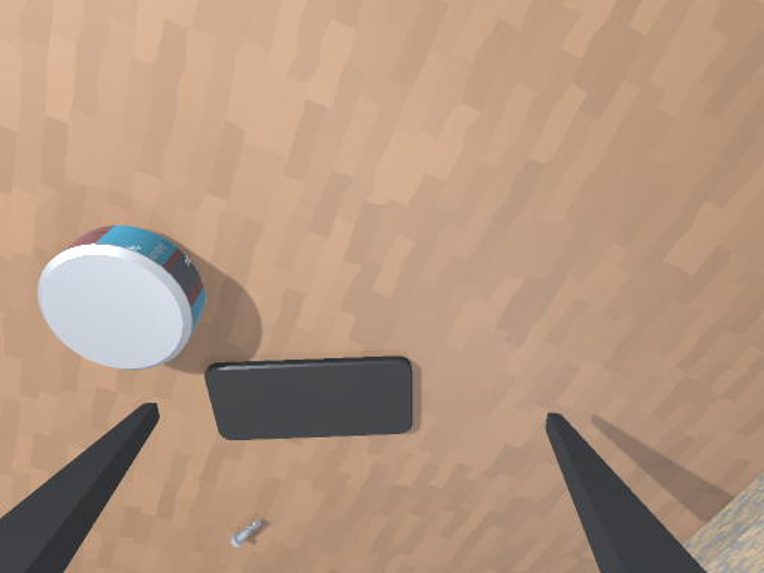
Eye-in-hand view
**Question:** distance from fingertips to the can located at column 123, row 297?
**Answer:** 7.9 inches

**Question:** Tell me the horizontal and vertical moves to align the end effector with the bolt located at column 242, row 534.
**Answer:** Left: 4.5 inches; down: 11.0 inches

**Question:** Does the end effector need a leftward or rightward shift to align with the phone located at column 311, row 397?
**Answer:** Left

